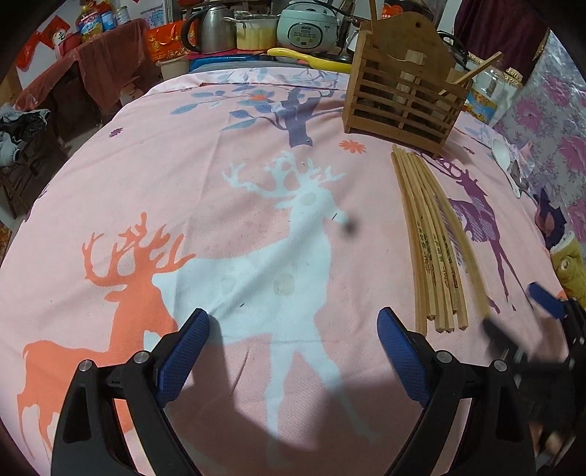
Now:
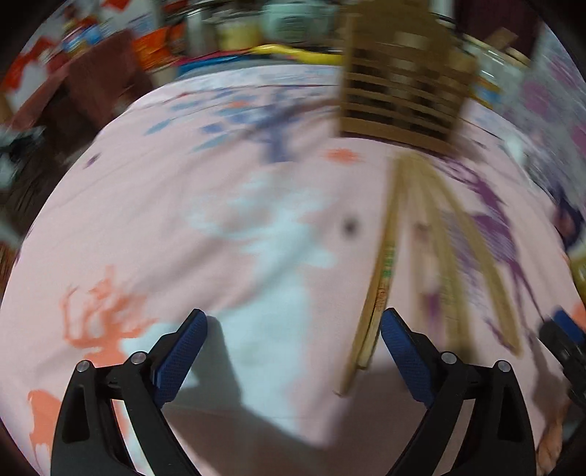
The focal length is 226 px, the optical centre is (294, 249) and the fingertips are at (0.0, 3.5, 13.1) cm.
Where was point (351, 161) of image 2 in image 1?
[357, 151]
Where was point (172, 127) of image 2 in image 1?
[199, 110]
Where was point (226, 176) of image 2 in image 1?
[257, 151]
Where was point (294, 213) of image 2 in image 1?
[317, 182]
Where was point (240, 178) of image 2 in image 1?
[270, 153]
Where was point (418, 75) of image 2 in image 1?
[419, 87]
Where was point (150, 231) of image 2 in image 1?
[188, 187]
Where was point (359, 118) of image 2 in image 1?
[366, 117]
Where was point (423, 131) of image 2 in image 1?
[421, 133]
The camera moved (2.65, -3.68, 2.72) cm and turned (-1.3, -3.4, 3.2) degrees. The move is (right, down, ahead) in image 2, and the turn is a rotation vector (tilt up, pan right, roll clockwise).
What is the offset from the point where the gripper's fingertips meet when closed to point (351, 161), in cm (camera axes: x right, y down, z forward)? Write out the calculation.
Same point in image 1: (357, 151)
Lens distortion: too large to triangulate
Depth by eye ≈ 18.8 cm
Right of the camera ≈ 5.1 cm
Down from the camera ≈ -7.9 cm
From the fingertips = (right, down, depth) − fingertips = (5.1, -7.9, 18.8) − (0.0, 3.5, 13.1) = (5.1, -11.4, 5.7) cm
If I closed now, would that point be between the fingertips? no
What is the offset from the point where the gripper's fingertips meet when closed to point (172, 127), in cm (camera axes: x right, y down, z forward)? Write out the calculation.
Same point in image 1: (199, 110)
Lens distortion: too large to triangulate
Depth by eye ≈ 22.3 cm
Right of the camera ≈ -15.2 cm
Down from the camera ≈ -15.2 cm
From the fingertips = (right, down, depth) − fingertips = (-15.2, -15.2, 22.3) − (0.0, 3.5, 13.1) = (-15.2, -18.7, 9.2) cm
If I closed now, would that point be between the fingertips? no
